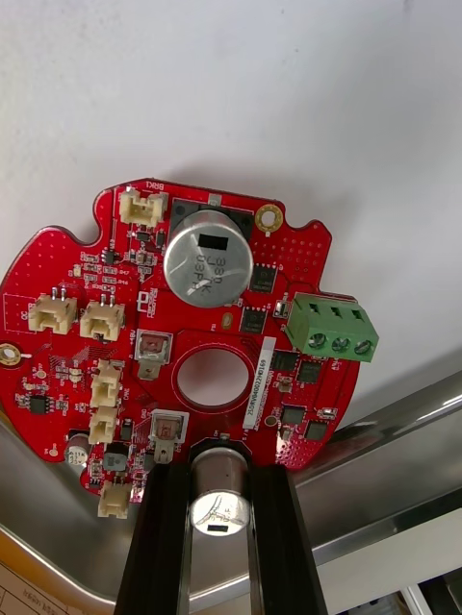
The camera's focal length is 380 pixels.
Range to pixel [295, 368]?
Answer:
Roughly 4.2 inches from the viewpoint.
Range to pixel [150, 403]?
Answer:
Roughly 4.3 inches from the viewpoint.
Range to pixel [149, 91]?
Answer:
Roughly 3.5 inches from the viewpoint.
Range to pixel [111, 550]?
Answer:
Roughly 5.5 inches from the viewpoint.
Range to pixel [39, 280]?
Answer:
Roughly 3.7 inches from the viewpoint.
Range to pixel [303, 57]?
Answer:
Roughly 3.5 inches from the viewpoint.
